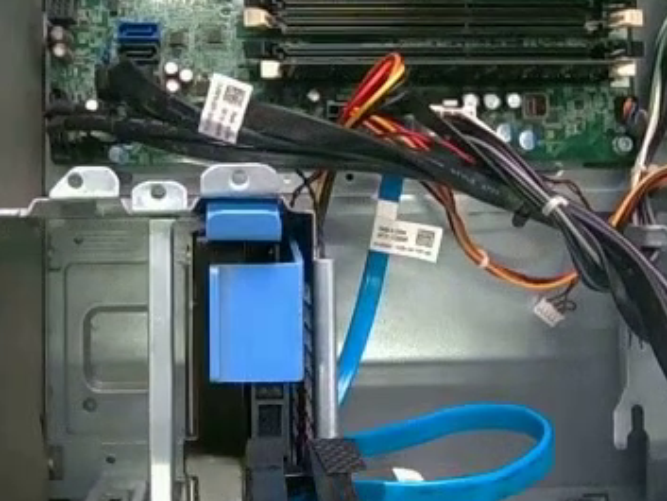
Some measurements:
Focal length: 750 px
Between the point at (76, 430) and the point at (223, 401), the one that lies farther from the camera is the point at (76, 430).
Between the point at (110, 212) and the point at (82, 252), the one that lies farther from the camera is the point at (82, 252).
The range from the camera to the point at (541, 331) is 34.2 centimetres.
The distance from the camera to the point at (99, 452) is 31.6 centimetres.
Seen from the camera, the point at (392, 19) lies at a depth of 30.2 centimetres.
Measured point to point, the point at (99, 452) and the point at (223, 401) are 17.0 centimetres apart.
